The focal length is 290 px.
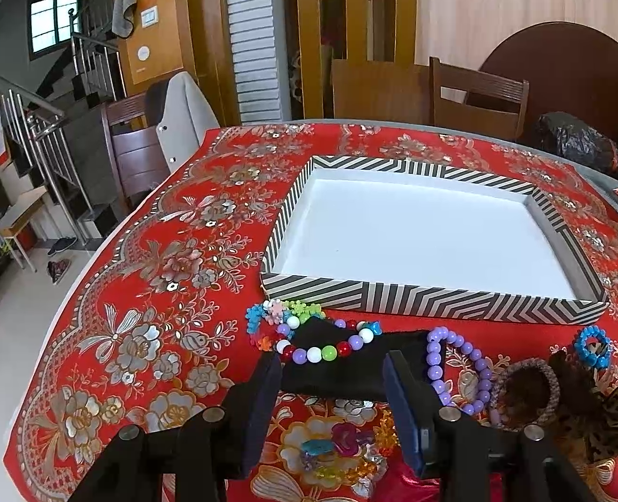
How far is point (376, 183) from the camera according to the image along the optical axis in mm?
385

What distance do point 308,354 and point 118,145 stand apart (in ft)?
3.79

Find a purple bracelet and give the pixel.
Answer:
(461, 369)

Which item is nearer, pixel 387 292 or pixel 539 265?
pixel 387 292

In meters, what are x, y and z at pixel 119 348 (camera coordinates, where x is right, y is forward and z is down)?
(-0.178, 0.219, 0.083)

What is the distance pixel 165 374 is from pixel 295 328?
114mm

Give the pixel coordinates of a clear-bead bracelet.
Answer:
[347,449]

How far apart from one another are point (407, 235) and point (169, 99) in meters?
0.93

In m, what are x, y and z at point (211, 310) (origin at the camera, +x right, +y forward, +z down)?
(-0.087, 0.246, 0.051)

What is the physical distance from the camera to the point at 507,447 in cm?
5.2

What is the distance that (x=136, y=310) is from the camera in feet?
0.83

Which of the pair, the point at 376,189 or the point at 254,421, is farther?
the point at 376,189

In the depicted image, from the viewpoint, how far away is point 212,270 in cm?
28.6

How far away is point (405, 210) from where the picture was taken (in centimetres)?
33.5

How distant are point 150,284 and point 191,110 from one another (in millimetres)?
782

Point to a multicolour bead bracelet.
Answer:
(318, 345)

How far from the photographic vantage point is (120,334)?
0.756ft

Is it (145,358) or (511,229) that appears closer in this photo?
(145,358)

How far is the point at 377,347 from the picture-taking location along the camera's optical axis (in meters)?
0.18

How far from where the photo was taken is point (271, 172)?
0.44 m

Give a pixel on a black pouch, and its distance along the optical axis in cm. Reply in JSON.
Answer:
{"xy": [342, 373], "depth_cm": 16.9}
